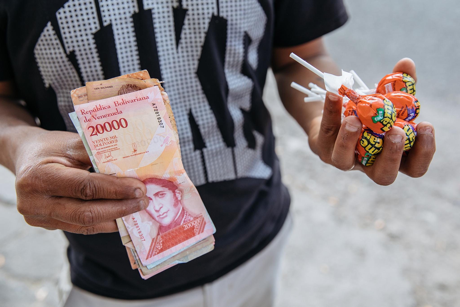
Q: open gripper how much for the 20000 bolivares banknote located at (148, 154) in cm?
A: 6.6cm
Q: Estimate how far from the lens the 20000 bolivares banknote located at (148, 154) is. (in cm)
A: 41.5cm
